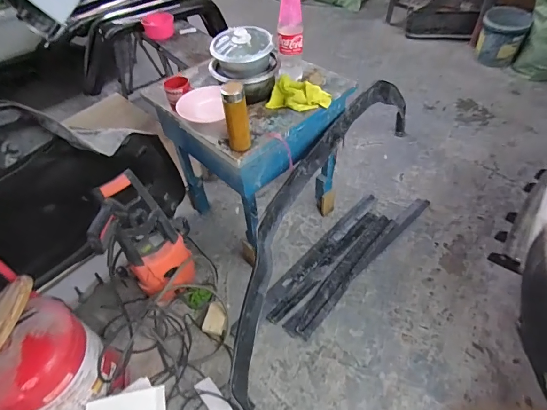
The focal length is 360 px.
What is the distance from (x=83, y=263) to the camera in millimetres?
1681

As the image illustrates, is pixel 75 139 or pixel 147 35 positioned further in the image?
pixel 147 35

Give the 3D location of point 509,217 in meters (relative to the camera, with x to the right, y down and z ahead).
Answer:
(0.977, 0.053, 1.499)

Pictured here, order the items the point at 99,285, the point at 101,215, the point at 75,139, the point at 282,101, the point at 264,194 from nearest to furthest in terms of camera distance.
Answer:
1. the point at 101,215
2. the point at 75,139
3. the point at 282,101
4. the point at 99,285
5. the point at 264,194

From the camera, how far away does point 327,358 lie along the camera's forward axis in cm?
143.6

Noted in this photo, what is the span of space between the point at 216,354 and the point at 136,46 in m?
2.17

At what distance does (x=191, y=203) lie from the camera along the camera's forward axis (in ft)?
6.38

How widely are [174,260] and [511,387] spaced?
1375 millimetres

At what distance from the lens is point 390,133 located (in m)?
2.24

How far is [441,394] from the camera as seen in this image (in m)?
1.33

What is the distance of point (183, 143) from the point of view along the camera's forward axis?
1.58 meters

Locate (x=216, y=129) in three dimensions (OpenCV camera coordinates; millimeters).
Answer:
(-184, -245, 1179)

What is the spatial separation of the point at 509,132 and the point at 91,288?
2.46 meters

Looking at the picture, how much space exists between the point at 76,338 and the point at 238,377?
0.52m

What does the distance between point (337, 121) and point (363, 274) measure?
705 millimetres

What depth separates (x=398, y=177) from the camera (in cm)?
206.7

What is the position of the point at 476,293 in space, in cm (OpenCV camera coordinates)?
(86.8, 37.8, 154.9)

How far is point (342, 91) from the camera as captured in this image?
4.526 feet

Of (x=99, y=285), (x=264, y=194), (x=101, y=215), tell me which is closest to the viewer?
(x=101, y=215)

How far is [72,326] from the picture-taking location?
1033 mm

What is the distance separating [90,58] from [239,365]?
6.090 feet

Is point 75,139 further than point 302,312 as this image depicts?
No

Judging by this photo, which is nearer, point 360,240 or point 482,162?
point 360,240
